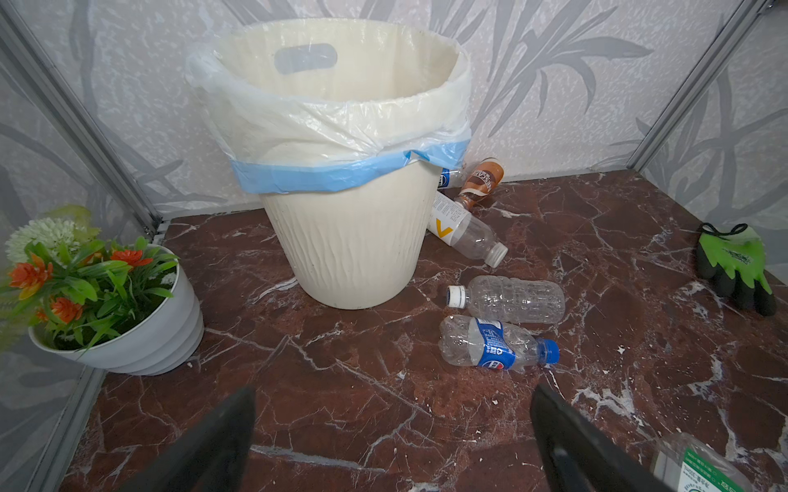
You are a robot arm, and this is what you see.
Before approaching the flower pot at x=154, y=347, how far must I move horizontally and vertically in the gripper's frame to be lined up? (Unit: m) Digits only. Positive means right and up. -0.26, -0.14
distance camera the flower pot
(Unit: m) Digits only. 0.30
